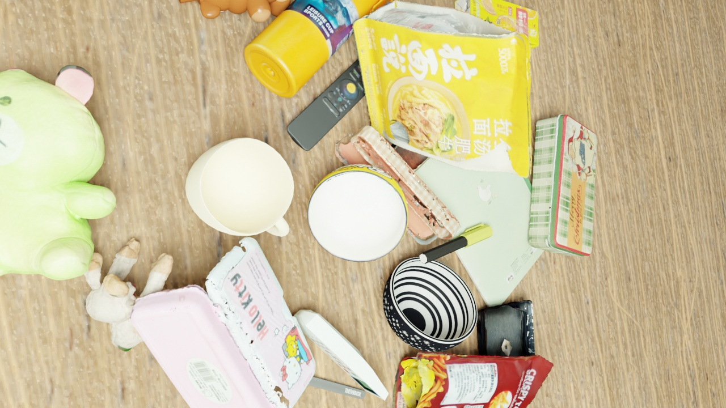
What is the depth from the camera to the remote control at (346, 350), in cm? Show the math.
Opposite edges: (297, 311), (388, 394)
Actual size across the line of sight ≈ 14.7 cm
Size in pixels = sqrt((388 - 297)^2 + (394 - 311)^2) = 123 px
Focal length ≈ 520 px
Distance from the camera = focal length * actual size / size in pixels = 520 * 14.7 / 123 = 62.1 cm
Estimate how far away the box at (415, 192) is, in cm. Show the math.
Opposite edges: (351, 137), (448, 238)
Actual size across the line of sight ≈ 18.0 cm
Size in pixels = sqrt((448 - 351)^2 + (238 - 137)^2) = 140 px
Distance from the camera = focal length * actual size / size in pixels = 520 * 18.0 / 140 = 66.9 cm
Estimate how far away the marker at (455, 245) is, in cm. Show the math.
Opposite edges: (419, 259), (491, 227)
Actual size across the line of sight ≈ 10.5 cm
Size in pixels = sqrt((491 - 419)^2 + (259 - 227)^2) = 79 px
Distance from the camera = focal length * actual size / size in pixels = 520 * 10.5 / 79 = 69.1 cm
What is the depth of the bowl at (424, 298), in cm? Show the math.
Opposite edges: (382, 304), (476, 304)
Actual size across the line of sight ≈ 11.8 cm
Size in pixels = 476 - 382 = 94 px
Distance from the camera = focal length * actual size / size in pixels = 520 * 11.8 / 94 = 65.3 cm
